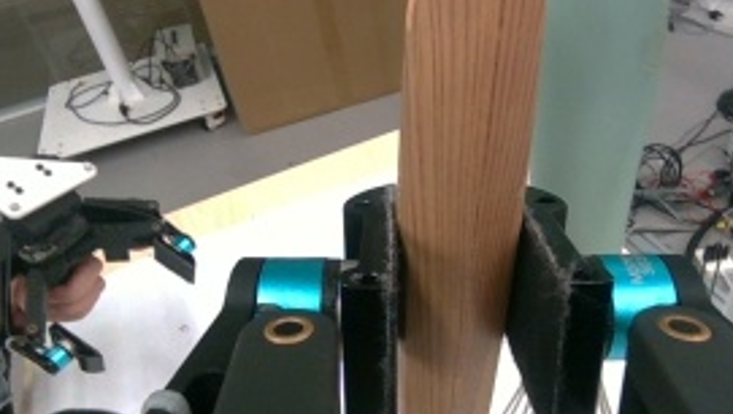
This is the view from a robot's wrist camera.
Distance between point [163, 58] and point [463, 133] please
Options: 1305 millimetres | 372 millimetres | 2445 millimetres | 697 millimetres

2445 millimetres

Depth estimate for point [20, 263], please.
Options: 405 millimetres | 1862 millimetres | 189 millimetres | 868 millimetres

405 millimetres

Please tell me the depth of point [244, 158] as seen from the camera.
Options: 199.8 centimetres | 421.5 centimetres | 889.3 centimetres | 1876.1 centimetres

199.8 centimetres

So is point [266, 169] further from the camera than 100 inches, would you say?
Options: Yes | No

No

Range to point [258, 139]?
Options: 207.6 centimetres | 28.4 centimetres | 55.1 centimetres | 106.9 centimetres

207.6 centimetres

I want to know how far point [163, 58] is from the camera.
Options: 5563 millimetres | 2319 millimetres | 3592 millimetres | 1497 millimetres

2319 millimetres

